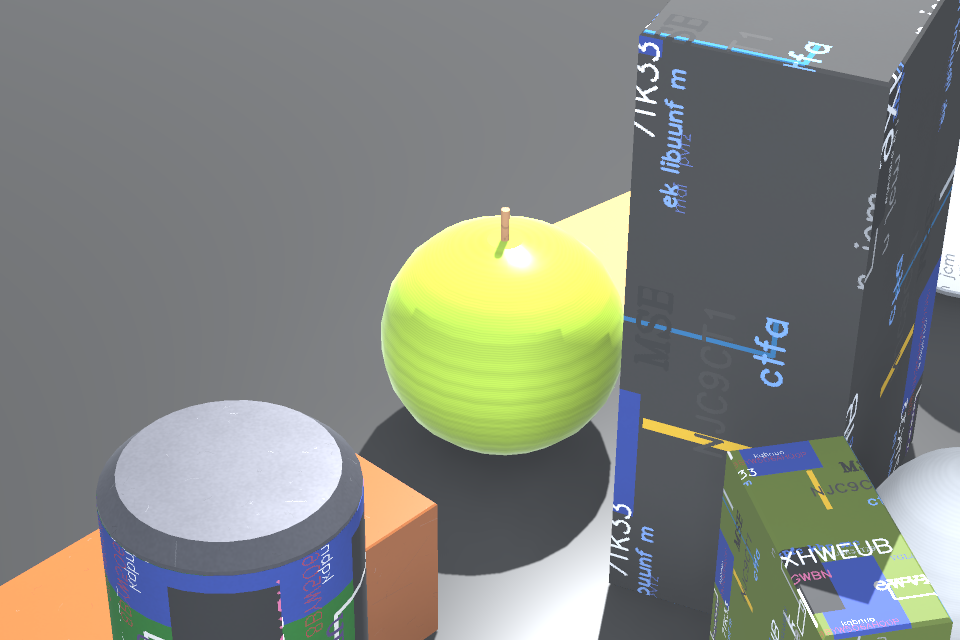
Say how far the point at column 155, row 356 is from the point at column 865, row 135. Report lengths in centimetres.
28.1 centimeters
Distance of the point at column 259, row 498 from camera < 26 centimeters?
no
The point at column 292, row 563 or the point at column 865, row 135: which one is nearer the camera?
the point at column 292, row 563
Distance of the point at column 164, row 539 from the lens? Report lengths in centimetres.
40.3 centimeters
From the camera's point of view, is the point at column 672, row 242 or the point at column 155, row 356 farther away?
the point at column 155, row 356
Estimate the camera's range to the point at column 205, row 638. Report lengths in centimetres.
41.0 centimeters
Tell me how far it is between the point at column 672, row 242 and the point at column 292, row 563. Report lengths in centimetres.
15.8 centimeters
